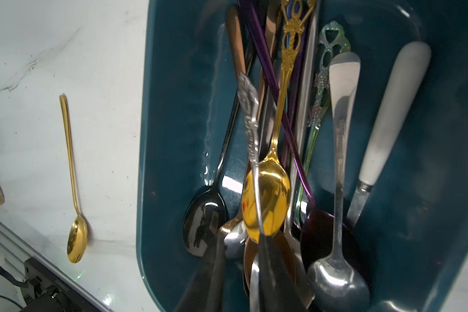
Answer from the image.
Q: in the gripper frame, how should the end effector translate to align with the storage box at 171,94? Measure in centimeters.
Left: 4.8 centimetres; up: 4.2 centimetres.
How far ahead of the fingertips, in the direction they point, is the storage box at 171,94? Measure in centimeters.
7.5 centimetres.
